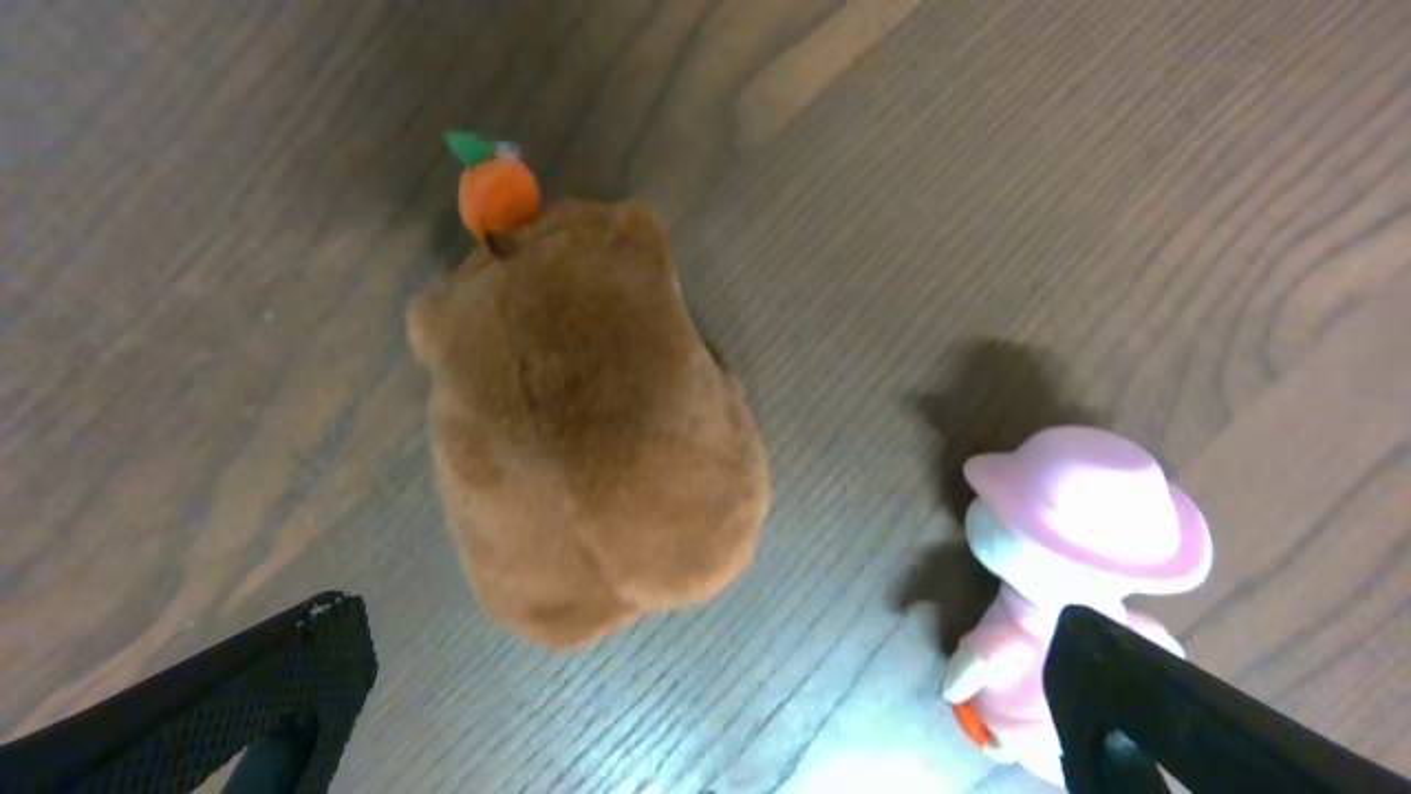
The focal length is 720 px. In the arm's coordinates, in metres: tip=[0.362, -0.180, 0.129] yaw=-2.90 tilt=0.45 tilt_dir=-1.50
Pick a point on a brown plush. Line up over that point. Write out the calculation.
Brown plush: at (600, 459)
Going straight down, the gripper lands at: (677, 559)
Error right in the image: about -0.016 m
Error up in the image: about 0.022 m
Image right, in the arm's axes = (cos(yaw), sin(yaw)) = (cos(-2.90), sin(-2.90)) = (-0.971, -0.239)
Image up, in the arm's axes = (-sin(yaw), cos(yaw)) = (0.239, -0.971)
Move = error right * image right + error up * image up = -0.016 * (-0.971, -0.239) + 0.022 * (0.239, -0.971) = (0.021, -0.018) m
Target = tip + move = (0.362, -0.180) + (0.021, -0.018) = (0.383, -0.198) m
Distance to move = sqrt(0.021^2 + (-0.018)^2) = 0.028 m
Lined up before moving (within 0.02 m)? 0.028 >= 0.02, so no
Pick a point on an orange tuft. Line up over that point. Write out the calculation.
Orange tuft: at (497, 197)
Going straight down, the gripper lands at: (677, 559)
Error right in the image: about -0.045 m
Error up in the image: about 0.085 m
Image right, in the arm's axes = (cos(yaw), sin(yaw)) = (cos(-2.90), sin(-2.90)) = (-0.971, -0.239)
Image up, in the arm's axes = (-sin(yaw), cos(yaw)) = (0.239, -0.971)
Move = error right * image right + error up * image up = -0.045 * (-0.971, -0.239) + 0.085 * (0.239, -0.971) = (0.064, -0.072) m
Target = tip + move = (0.362, -0.180) + (0.064, -0.072) = (0.426, -0.252) m
Distance to move = sqrt(0.064^2 + (-0.072)^2) = 0.096 m
Lined up before moving (within 0.02 m)? 0.096 >= 0.02, so no
